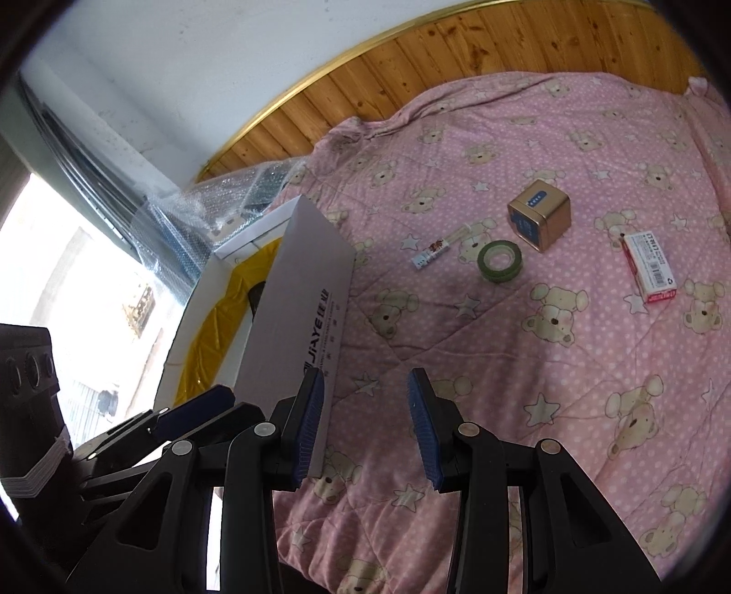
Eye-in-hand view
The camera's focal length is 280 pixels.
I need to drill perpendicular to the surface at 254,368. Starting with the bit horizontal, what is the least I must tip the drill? 1 degree
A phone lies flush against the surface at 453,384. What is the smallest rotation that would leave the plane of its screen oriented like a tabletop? 0 degrees
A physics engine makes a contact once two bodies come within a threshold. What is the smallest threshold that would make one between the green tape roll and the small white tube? 0.041 m
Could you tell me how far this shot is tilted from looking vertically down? 48 degrees
